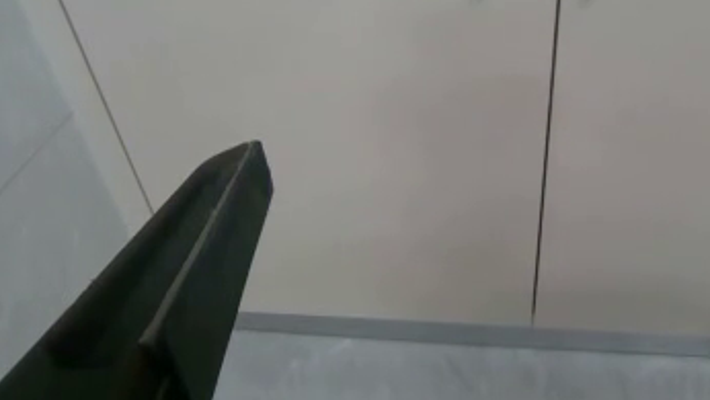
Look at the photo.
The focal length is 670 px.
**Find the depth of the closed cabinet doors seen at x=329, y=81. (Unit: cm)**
55.0 centimeters

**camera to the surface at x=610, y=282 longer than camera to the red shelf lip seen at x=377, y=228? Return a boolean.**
Not in frame

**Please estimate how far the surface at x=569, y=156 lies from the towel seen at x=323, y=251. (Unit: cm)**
Not found

